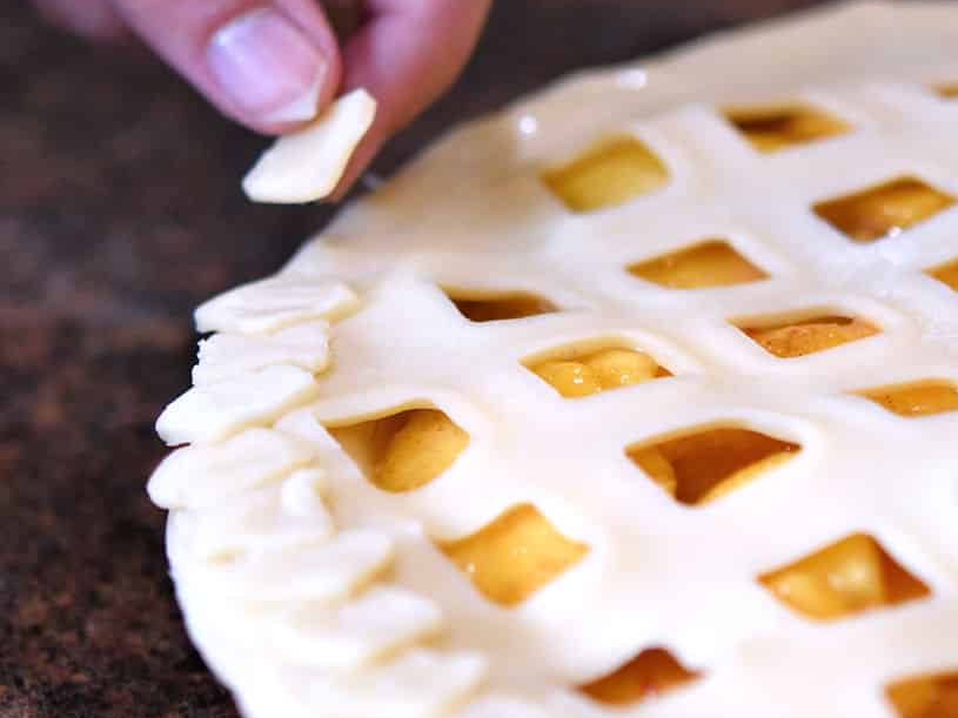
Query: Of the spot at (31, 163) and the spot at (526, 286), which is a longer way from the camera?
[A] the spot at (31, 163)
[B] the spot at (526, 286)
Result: A
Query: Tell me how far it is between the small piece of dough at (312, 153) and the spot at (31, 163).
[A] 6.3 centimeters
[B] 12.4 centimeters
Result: B
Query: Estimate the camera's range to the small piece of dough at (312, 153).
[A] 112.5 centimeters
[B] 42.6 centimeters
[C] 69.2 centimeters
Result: B
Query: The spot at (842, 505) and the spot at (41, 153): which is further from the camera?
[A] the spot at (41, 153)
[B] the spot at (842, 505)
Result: A
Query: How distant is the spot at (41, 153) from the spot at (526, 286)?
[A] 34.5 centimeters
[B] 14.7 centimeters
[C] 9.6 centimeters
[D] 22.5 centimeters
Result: B
